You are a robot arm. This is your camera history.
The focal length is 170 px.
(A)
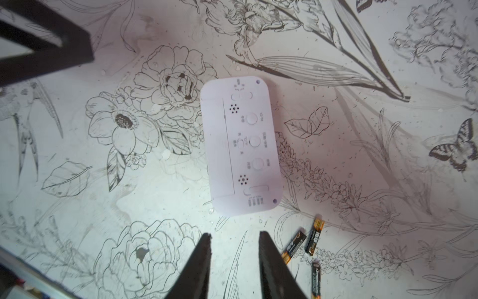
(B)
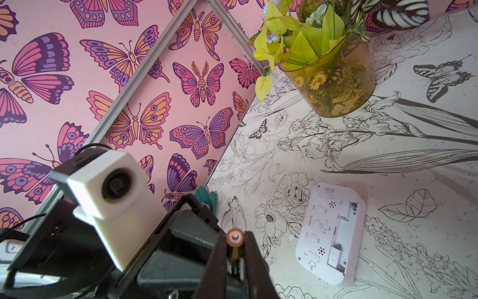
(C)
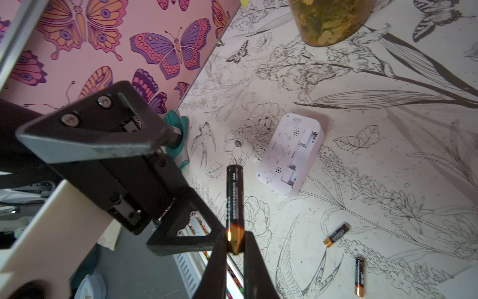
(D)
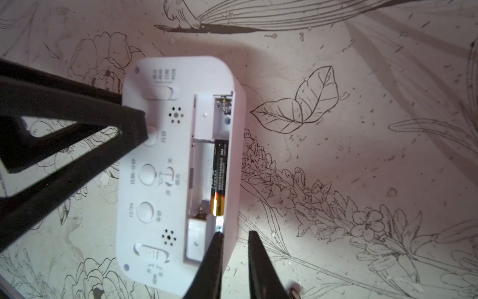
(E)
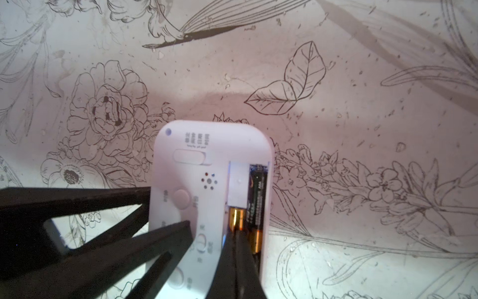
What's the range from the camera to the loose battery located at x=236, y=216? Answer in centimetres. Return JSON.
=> {"answer_cm": 9.6}
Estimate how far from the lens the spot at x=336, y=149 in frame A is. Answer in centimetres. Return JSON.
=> {"answer_cm": 23.3}
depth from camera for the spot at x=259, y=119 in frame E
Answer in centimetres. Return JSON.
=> {"answer_cm": 13.8}
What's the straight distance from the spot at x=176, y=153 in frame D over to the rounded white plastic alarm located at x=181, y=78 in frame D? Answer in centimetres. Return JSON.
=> {"answer_cm": 4.2}
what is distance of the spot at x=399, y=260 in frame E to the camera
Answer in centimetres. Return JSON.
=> {"answer_cm": 11.4}
